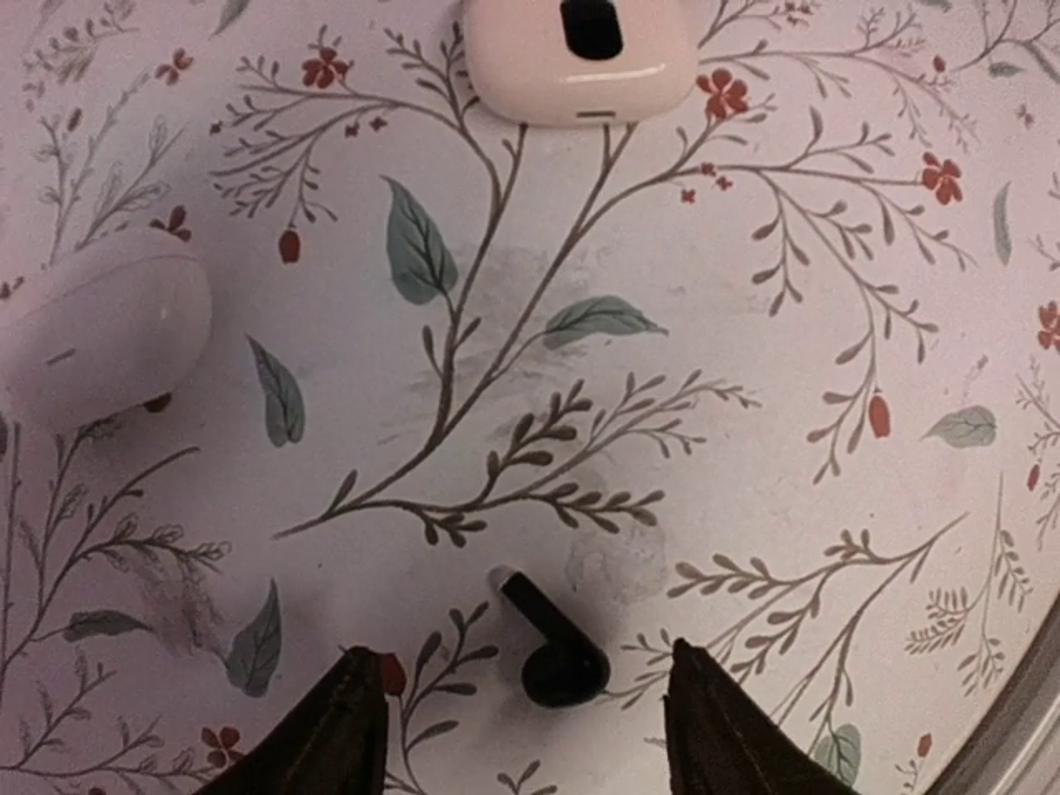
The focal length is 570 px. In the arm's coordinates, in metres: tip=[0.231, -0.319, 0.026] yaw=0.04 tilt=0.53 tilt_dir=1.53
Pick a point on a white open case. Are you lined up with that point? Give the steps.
White open case: pixel (575, 58)
Where the gripper would land: (522, 634)
Offset right in the image: about 0.011 m
Offset up in the image: about 0.121 m
Image right, in the arm's axes = (cos(yaw), sin(yaw)) = (cos(0.04), sin(0.04)) = (0.999, 0.040)
Image up, in the arm's axes = (-sin(yaw), cos(yaw)) = (-0.040, 0.999)
Move = offset right * image right + offset up * image up = 0.011 * (0.999, 0.040) + 0.121 * (-0.040, 0.999) = (0.006, 0.121) m
Target = tip + move = (0.231, -0.319) + (0.006, 0.121) = (0.237, -0.198) m
Length of the move = sqrt(0.006^2 + 0.121^2) = 0.121 m
Lined up (within 0.02 m)? 0.121 >= 0.02, so no
